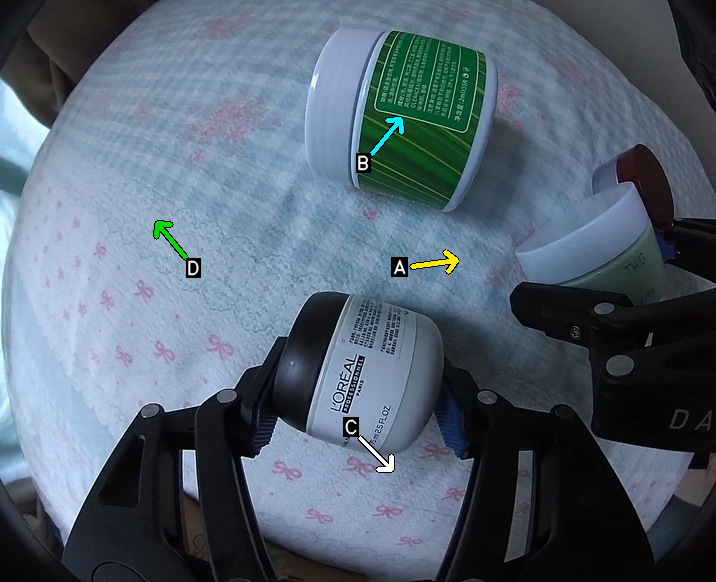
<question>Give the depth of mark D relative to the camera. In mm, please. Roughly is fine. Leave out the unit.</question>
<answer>119</answer>
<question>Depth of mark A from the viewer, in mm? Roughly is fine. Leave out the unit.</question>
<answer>111</answer>
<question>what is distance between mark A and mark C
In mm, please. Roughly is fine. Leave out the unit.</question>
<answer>101</answer>
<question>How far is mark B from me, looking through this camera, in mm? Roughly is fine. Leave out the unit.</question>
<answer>65</answer>
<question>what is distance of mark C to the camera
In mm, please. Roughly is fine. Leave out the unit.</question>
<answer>105</answer>
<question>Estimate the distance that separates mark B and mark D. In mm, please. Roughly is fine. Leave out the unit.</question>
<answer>133</answer>
